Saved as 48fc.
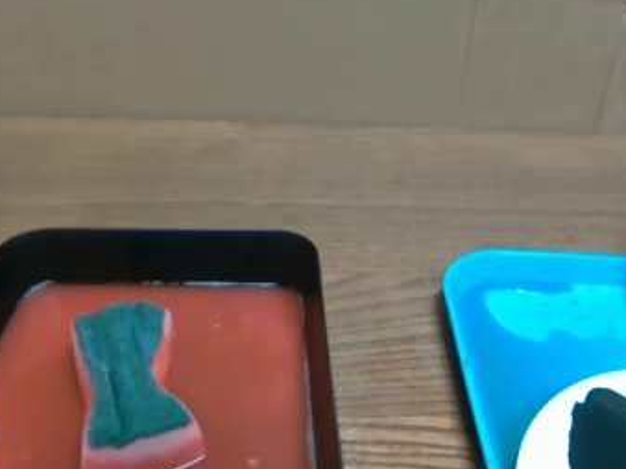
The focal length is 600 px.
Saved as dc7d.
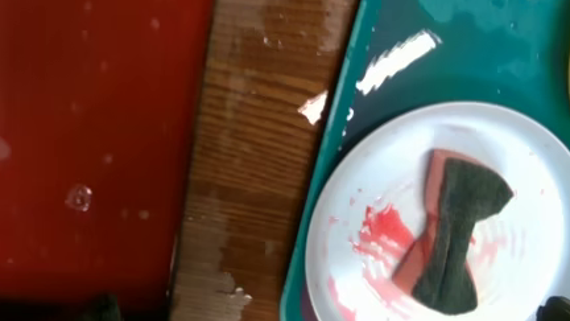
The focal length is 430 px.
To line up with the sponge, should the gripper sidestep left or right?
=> Right
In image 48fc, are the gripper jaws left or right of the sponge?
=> Right
